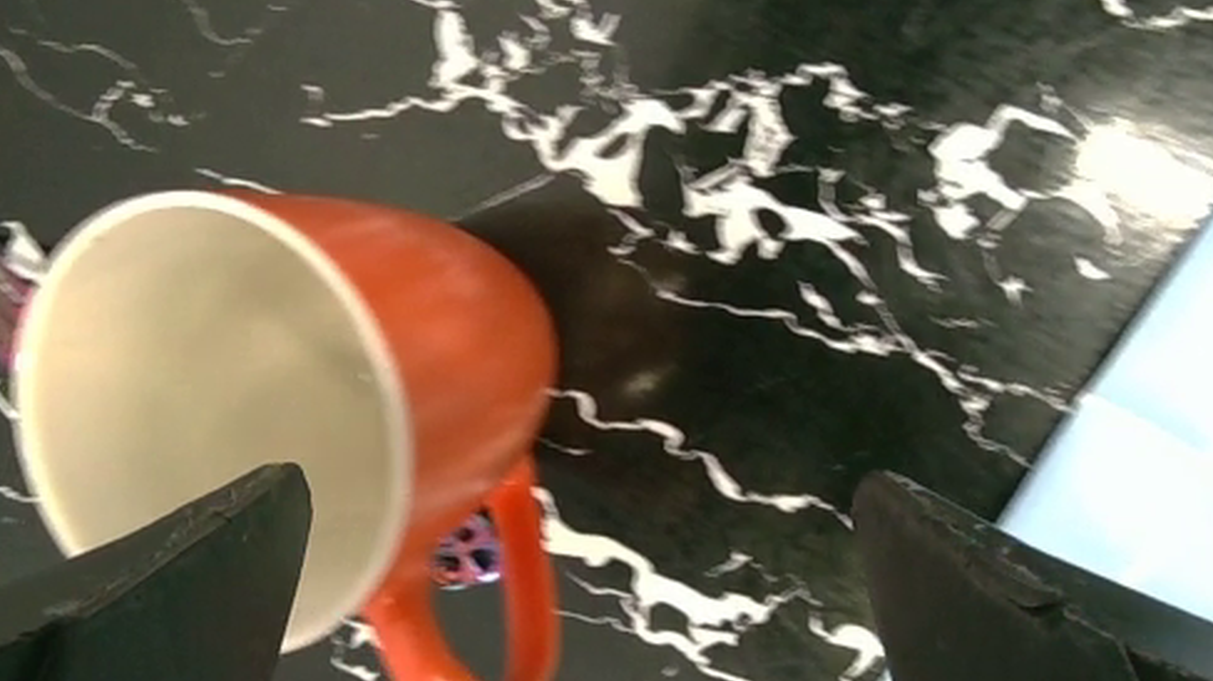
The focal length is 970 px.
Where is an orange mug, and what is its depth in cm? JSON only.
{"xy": [210, 336], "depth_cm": 21.0}
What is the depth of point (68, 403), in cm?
18.0
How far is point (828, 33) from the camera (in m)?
0.220
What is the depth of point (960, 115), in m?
0.215
